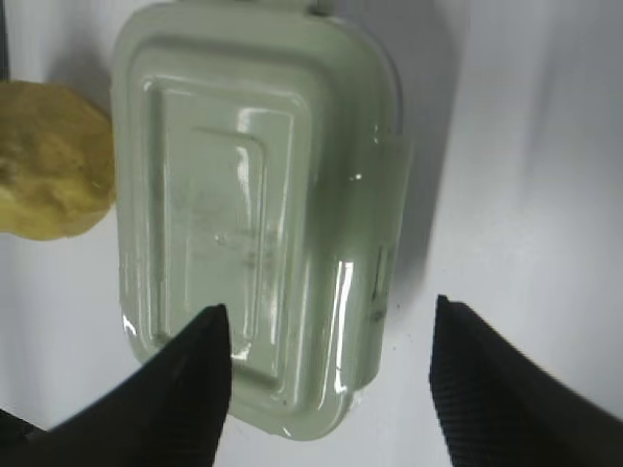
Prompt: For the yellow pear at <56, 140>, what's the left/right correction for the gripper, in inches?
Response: Close to 4.5in left.

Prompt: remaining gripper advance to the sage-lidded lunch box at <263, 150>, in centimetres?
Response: It's 5.3cm.

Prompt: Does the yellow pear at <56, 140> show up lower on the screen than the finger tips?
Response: No.

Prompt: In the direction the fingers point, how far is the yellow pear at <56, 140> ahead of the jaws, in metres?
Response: Close to 0.121m.

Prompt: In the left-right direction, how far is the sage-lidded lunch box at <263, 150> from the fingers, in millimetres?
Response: Approximately 20mm left.

